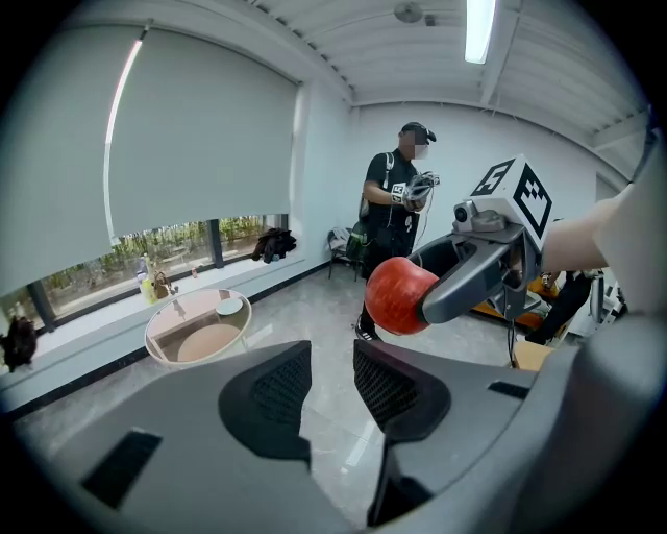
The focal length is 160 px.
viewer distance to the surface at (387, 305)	0.4 feet
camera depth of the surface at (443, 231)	6.9 feet
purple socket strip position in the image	not found
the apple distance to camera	0.4 feet
